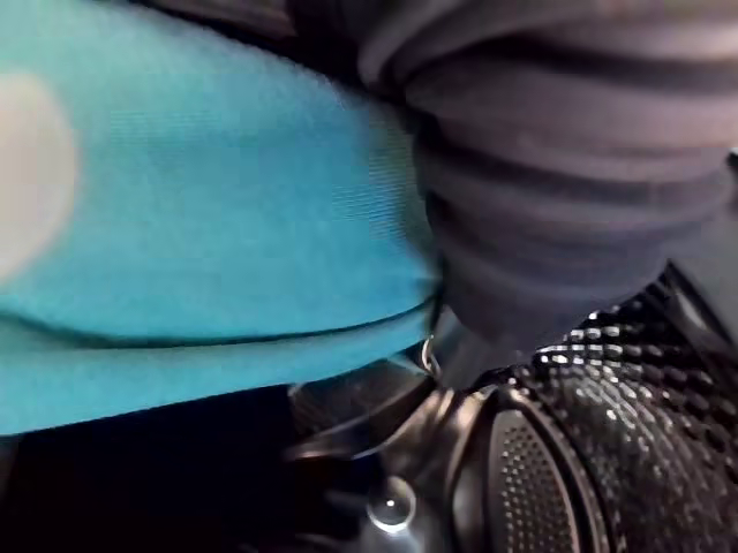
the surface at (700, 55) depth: 1.6 inches
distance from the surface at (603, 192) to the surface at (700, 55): 1.3 inches
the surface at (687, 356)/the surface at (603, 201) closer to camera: the surface at (603, 201)
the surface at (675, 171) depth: 2.5 inches
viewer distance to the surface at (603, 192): 2.8 inches
